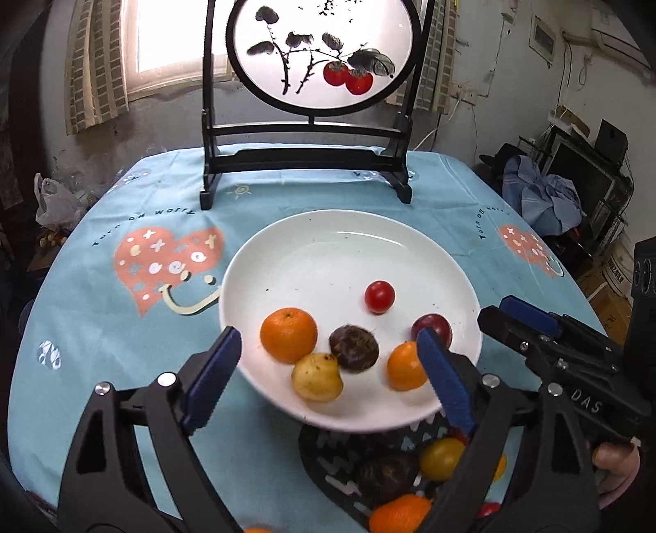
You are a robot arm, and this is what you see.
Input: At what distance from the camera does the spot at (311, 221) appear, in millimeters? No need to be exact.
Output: 309 millimeters.
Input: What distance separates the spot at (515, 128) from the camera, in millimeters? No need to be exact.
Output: 984 millimeters.
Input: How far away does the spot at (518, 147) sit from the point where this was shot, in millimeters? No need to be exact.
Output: 1045 millimeters.
